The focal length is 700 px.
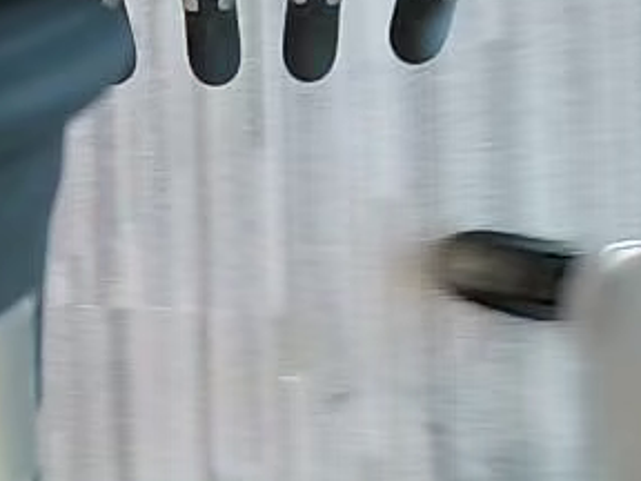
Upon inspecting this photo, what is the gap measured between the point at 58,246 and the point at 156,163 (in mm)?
151

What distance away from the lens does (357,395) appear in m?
0.658

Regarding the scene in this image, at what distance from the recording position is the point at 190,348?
2.297 feet

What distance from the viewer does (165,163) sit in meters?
0.705

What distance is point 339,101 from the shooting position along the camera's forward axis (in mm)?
656

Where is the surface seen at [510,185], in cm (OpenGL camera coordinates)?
(15.1, 4.6, -62.1)

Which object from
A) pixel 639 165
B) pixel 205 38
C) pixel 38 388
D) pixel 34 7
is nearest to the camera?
pixel 34 7

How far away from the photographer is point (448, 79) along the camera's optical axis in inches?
24.86

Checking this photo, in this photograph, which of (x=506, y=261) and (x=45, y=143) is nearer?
(x=45, y=143)

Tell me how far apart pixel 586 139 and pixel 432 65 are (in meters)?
0.133

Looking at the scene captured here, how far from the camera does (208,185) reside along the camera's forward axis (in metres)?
0.692

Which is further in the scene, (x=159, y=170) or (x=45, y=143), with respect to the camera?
(x=159, y=170)

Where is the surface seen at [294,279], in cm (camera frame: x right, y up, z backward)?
(-2.5, -3.6, -67.0)

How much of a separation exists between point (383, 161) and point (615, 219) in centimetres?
18.0

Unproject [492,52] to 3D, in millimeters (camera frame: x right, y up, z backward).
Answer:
(139, 157, -621)

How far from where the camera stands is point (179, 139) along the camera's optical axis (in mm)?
700

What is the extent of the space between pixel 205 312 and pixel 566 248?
0.321m

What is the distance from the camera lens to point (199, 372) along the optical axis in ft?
2.292

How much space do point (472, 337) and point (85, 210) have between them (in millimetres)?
404

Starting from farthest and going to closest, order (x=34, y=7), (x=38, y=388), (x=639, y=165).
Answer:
1. (x=639, y=165)
2. (x=38, y=388)
3. (x=34, y=7)

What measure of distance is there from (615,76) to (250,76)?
30.1 cm

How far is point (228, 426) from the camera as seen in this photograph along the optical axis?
2.268 feet
